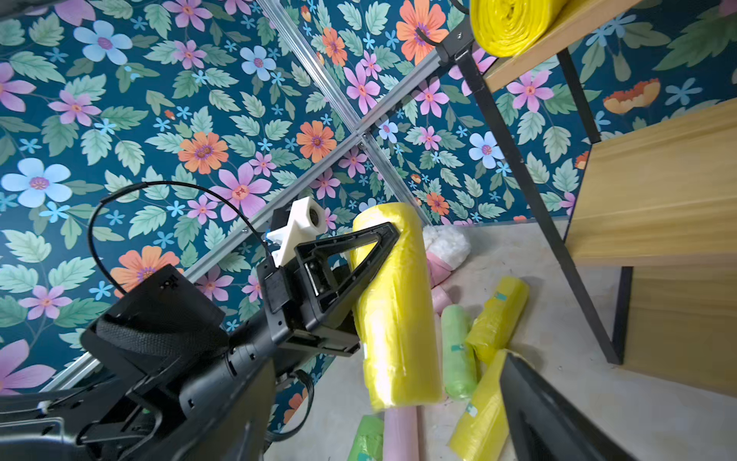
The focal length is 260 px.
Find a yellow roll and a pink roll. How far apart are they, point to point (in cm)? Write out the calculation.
Yellow roll: at (392, 311), depth: about 16.8 cm
Pink roll: at (400, 418), depth: about 38.1 cm
Gap across the image: about 21.5 cm
Depth gap = 38.1 - 16.8 = 21.3 cm
Total distance = sqrt(gap across the image^2 + depth gap^2) = sqrt(21.5^2 + 21.3^2) = 30.3 cm
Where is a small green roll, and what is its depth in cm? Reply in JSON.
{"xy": [459, 363], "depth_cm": 38.5}
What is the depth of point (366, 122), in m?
0.743
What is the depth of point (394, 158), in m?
0.813
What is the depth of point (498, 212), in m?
0.683
